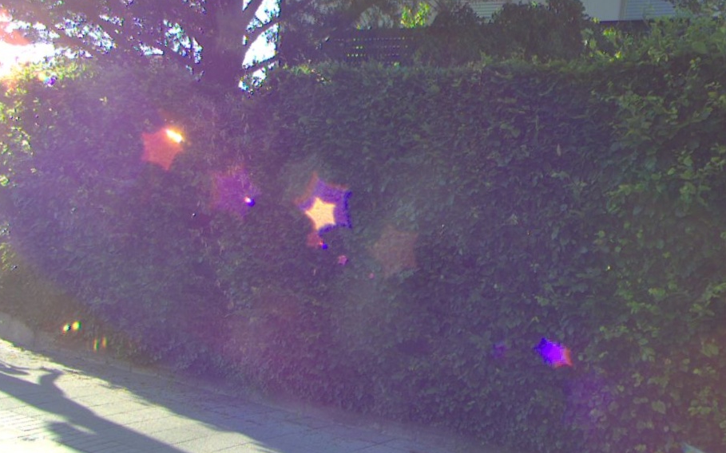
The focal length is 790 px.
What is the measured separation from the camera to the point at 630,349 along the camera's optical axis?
17.0ft

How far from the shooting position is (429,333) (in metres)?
6.07

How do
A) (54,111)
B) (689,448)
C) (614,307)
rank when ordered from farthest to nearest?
(54,111) → (614,307) → (689,448)

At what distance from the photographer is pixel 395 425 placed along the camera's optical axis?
6275mm

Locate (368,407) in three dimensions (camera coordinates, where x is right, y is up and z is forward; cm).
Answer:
(5, -143, 639)

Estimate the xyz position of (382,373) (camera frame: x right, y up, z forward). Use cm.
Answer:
(16, -114, 628)

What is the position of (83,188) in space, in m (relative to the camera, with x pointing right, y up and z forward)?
(-2.71, 0.34, 7.86)

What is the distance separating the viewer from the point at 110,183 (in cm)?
771

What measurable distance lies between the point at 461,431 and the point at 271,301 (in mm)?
1978

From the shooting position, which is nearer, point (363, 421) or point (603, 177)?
point (603, 177)

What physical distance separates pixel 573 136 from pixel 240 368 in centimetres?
352

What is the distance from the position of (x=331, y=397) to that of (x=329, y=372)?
0.70ft

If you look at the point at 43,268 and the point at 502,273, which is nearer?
the point at 502,273

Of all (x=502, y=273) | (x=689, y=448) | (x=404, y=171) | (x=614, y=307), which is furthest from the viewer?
(x=404, y=171)

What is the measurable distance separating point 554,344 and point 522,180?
3.74 ft

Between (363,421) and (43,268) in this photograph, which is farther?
(43,268)

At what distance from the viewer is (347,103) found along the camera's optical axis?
21.1 feet

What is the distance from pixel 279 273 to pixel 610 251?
2777mm

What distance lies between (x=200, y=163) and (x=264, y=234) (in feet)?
3.25

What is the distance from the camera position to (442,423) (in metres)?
6.05

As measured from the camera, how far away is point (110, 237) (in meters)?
7.81

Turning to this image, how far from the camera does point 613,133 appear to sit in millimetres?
5283

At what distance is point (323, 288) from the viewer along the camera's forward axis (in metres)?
6.39
